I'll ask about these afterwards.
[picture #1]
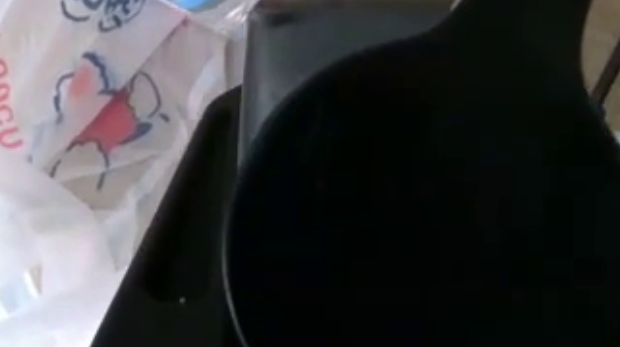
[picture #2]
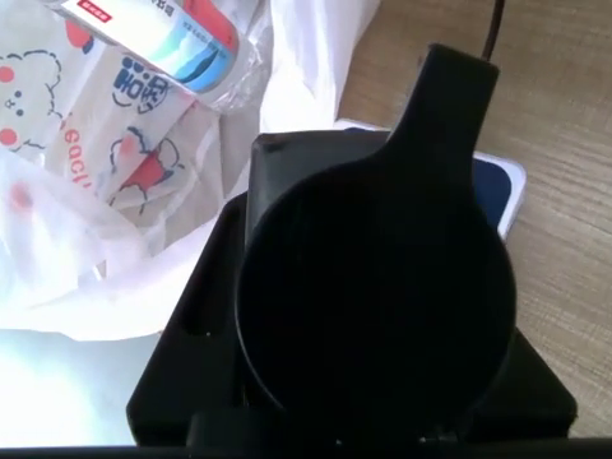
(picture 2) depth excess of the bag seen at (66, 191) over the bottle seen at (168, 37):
7.1 cm
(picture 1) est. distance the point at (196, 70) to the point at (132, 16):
5.2 cm
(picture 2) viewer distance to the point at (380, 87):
29.1 cm
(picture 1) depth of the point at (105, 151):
34.4 cm
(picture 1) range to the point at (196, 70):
33.2 cm
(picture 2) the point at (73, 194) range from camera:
30.8 cm
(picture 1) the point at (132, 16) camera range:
34.4 cm
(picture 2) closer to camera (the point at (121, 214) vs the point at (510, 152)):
the point at (510, 152)
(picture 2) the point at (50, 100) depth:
29.9 cm
